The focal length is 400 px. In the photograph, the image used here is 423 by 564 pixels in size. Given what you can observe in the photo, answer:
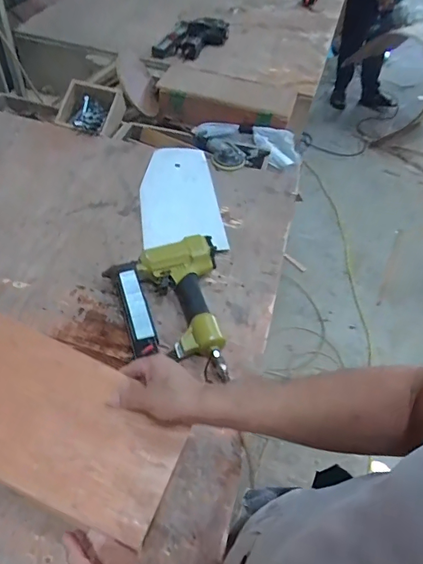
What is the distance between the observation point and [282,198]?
3.643ft

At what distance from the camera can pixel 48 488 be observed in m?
0.424

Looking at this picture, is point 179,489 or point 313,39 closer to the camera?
point 179,489

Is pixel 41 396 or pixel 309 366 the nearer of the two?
pixel 41 396

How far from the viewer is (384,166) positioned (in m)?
2.641

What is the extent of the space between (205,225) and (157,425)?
60.6 cm

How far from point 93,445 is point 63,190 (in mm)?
712

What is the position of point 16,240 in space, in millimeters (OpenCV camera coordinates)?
(-436, -92, 874)

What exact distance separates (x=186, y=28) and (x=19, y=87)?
0.639 metres

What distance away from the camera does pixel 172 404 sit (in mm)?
454

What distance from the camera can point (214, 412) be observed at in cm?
44.7

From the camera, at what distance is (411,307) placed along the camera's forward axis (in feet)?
6.236

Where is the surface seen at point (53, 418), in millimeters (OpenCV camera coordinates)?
(-195, 169, 470)

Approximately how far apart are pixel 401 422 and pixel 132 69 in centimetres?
140.8

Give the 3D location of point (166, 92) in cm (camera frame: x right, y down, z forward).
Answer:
(-15.3, -62.1, 137.3)

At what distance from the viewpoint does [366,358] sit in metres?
1.730

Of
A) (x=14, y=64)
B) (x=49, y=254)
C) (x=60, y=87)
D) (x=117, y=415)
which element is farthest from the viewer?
(x=60, y=87)

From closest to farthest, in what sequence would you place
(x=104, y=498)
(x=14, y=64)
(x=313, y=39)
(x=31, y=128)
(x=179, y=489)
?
(x=104, y=498)
(x=179, y=489)
(x=31, y=128)
(x=14, y=64)
(x=313, y=39)

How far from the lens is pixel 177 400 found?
0.451 meters

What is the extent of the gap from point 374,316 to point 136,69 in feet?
4.529

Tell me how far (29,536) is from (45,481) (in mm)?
182

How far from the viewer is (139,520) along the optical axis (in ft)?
1.365

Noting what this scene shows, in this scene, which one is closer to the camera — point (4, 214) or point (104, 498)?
point (104, 498)
